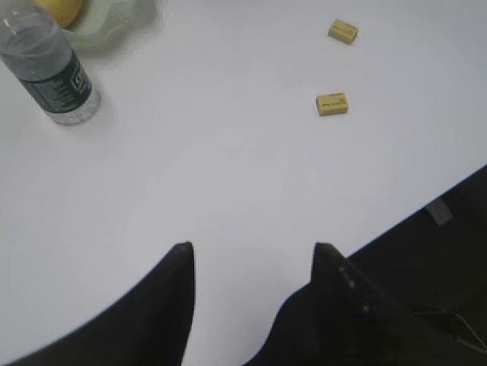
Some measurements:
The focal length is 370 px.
I need the distance from the fingertips to the yellow eraser at pixel (342, 30). I need it in centimeters.
=> Looks like 42.4 cm.
